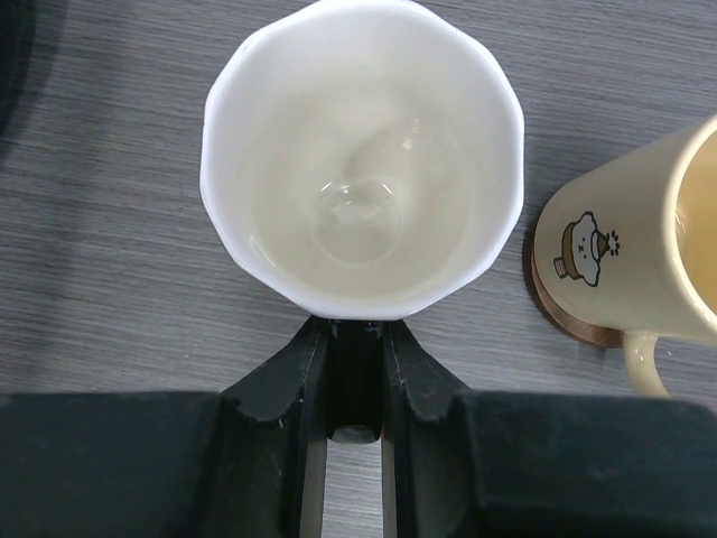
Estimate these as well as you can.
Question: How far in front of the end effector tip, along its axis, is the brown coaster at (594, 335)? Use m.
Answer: That'd be 0.035 m.

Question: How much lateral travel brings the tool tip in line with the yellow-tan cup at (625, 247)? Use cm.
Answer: Maybe 9.3 cm to the right.

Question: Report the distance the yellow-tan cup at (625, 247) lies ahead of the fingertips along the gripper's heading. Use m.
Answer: That'd be 0.019 m.

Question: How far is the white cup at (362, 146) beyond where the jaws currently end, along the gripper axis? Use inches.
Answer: Approximately 1.4 in.

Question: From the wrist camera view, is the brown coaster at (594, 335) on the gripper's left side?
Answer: nope

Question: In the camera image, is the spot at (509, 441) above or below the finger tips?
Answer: The spot at (509, 441) appears below the finger tips in the camera image.

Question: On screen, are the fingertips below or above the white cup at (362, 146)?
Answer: The fingertips appear below the white cup at (362, 146) in the image.

